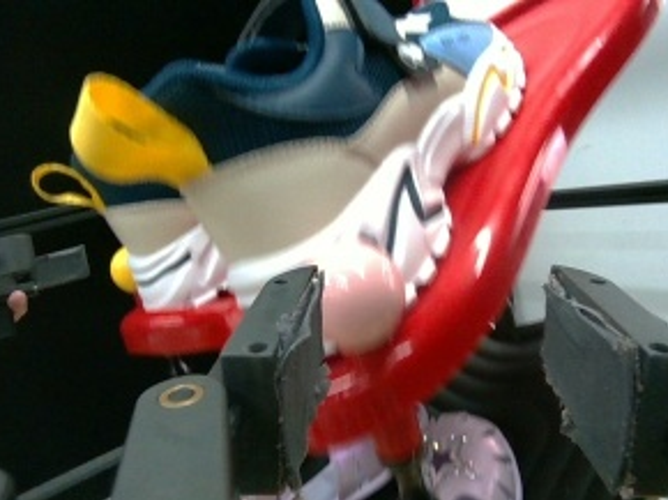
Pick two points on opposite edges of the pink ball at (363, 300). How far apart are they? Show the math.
Physical size ≈ 3.1 cm
Endpoints: (361, 245), (365, 351)
Size in the image = √((365 - 361)² + (351 - 245)²) = 106 px
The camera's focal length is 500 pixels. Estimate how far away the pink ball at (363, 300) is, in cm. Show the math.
Depth = focal length · physical size / size in the image = 500 · 3.1 / 106 = 14.6 cm
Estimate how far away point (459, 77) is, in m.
0.203
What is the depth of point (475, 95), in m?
0.198
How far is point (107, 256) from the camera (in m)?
1.106
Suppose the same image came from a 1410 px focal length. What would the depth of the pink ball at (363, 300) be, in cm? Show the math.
Depth = focal length · physical size / size in the image = 1410 · 3.1 / 106 = 41.2 cm
